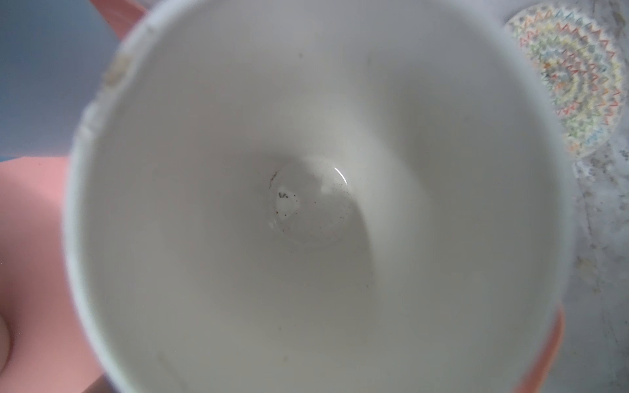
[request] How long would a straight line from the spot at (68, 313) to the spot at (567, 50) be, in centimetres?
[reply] 37.4 centimetres
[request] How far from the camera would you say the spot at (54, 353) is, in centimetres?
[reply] 13.4 centimetres
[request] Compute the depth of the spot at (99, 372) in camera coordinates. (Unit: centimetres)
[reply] 13.5 centimetres
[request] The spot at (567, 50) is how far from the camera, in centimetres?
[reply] 16.0 centimetres
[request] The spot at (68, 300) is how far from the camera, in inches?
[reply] 5.3 inches
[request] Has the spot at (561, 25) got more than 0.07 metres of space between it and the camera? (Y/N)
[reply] Y
